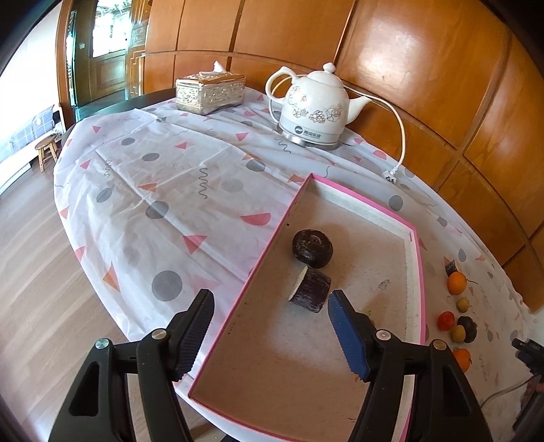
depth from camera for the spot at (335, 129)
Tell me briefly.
Maybe 39.9 centimetres.

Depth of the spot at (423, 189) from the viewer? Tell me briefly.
42.5 centimetres.

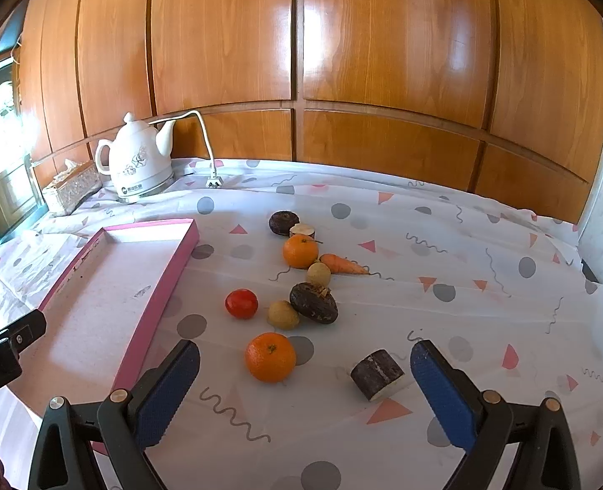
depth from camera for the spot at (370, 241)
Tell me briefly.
Maybe 35.9 centimetres.

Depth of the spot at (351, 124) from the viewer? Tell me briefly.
46.9 centimetres.

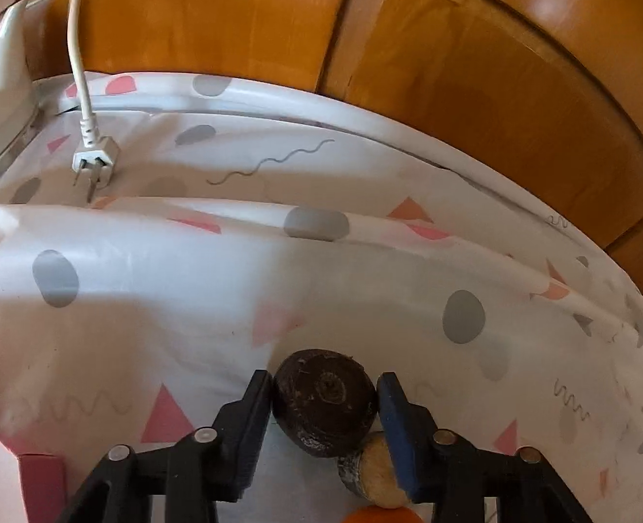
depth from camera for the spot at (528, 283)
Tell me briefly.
Maybe 15.7 centimetres.

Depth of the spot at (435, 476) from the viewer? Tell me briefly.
5.8 centimetres.

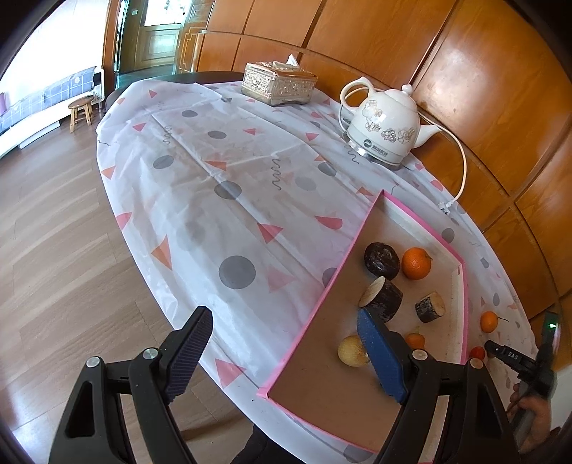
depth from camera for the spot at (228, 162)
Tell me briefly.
Maybe 27.2 centimetres.

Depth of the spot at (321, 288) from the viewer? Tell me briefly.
20.1 centimetres.

